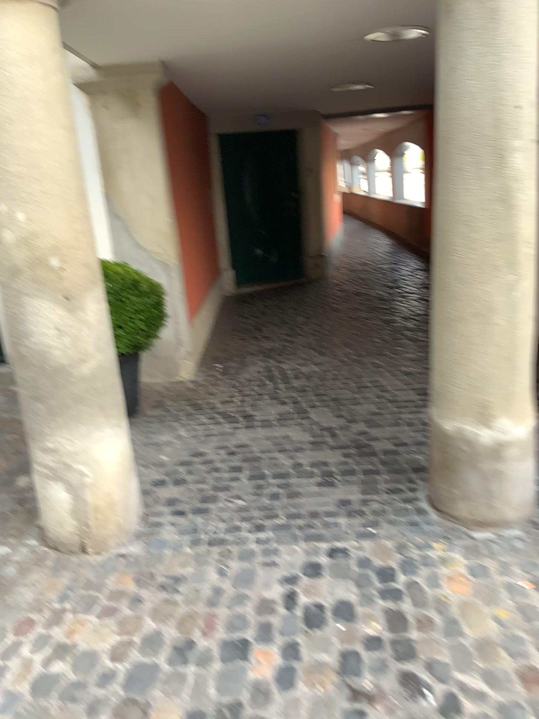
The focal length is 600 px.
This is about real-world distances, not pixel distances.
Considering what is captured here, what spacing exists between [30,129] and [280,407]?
2.26 meters

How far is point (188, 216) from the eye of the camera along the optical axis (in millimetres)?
4703

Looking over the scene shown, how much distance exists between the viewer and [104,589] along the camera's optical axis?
2.27 metres

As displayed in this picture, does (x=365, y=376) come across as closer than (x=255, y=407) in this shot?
No

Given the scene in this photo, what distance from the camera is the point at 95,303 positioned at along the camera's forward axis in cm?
232

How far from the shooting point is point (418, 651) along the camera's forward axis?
1866mm

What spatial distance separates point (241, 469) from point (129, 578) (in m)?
0.90

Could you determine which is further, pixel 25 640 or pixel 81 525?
pixel 81 525

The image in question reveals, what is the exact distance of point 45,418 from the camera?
236 cm

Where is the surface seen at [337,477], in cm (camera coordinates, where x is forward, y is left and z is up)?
(292, -32, -59)

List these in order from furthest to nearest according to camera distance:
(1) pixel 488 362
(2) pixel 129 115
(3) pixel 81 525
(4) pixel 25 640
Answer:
(2) pixel 129 115, (3) pixel 81 525, (1) pixel 488 362, (4) pixel 25 640

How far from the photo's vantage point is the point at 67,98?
2141 mm

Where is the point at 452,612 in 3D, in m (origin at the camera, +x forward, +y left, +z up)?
(2.02, -0.61, -0.86)

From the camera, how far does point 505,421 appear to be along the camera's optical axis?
234cm

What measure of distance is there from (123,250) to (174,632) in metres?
2.83

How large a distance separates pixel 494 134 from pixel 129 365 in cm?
243

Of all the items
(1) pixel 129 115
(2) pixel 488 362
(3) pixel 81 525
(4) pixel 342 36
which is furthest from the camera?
(1) pixel 129 115

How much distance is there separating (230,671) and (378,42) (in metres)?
3.56

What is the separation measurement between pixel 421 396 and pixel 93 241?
2356mm

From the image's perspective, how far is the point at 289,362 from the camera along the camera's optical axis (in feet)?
15.3

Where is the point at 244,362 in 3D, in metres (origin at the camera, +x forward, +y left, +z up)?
(4.74, 0.21, -0.04)

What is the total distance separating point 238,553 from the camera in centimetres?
242

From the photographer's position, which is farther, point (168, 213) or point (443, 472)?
point (168, 213)
